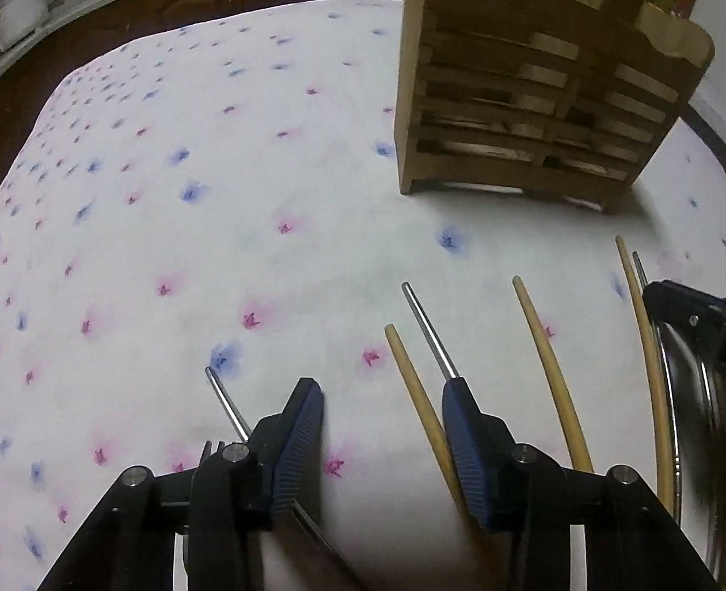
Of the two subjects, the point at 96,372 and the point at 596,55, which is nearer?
the point at 596,55

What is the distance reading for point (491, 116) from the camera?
13.5cm

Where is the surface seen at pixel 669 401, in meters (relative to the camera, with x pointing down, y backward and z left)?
(0.053, -0.122, -0.152)

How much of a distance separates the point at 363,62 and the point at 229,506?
0.997 ft

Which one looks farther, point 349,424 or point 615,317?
point 615,317

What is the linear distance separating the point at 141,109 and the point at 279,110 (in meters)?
0.129

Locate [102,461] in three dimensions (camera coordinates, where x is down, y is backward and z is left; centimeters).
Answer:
(6.6, -10.3, 10.7)

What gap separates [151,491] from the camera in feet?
0.207

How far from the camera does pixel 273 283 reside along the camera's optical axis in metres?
0.146

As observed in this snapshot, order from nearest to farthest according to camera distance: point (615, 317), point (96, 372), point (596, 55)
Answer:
point (596, 55)
point (96, 372)
point (615, 317)

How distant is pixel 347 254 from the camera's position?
0.155 meters

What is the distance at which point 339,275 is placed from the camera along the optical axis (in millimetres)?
149

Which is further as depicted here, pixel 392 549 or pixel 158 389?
pixel 158 389

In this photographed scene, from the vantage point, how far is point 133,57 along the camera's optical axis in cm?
27.9

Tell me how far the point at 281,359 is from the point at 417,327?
0.177ft

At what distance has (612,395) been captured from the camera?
0.411 feet

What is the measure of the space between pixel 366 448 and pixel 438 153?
13.0 centimetres

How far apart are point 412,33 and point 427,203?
84 millimetres

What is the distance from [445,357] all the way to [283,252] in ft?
0.270

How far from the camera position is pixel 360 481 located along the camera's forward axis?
110mm

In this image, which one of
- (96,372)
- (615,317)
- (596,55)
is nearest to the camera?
(596,55)

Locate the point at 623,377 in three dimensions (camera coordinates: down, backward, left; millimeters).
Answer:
(38, -129, -120)

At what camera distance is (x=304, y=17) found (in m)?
0.296
